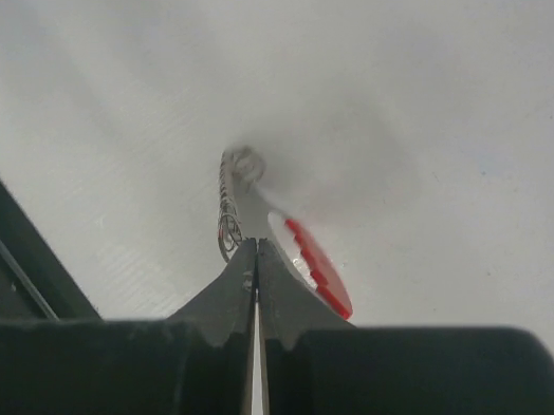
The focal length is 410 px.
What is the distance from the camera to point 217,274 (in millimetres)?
308

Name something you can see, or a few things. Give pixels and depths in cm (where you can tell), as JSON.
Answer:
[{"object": "red plastic segment", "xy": [311, 263], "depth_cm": 30.6}, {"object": "keyring", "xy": [231, 207]}]

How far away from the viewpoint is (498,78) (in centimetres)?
31.3

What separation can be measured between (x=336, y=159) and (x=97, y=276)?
19.8 cm

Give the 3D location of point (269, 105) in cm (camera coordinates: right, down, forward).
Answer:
(-0.6, -7.6, 30.3)

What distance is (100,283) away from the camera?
0.303 metres

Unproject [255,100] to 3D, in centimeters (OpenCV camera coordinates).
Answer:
(-1.6, -7.9, 30.3)

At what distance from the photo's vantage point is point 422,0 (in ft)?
1.006

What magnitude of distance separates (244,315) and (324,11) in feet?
0.916

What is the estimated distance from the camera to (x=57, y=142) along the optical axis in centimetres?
29.5

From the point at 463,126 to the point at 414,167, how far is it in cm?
4.8

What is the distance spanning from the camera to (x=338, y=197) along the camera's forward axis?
0.311m

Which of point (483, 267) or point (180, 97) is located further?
point (483, 267)

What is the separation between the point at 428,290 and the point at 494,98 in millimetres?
153

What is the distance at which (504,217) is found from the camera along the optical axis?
1.049 ft

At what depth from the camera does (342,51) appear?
0.305m
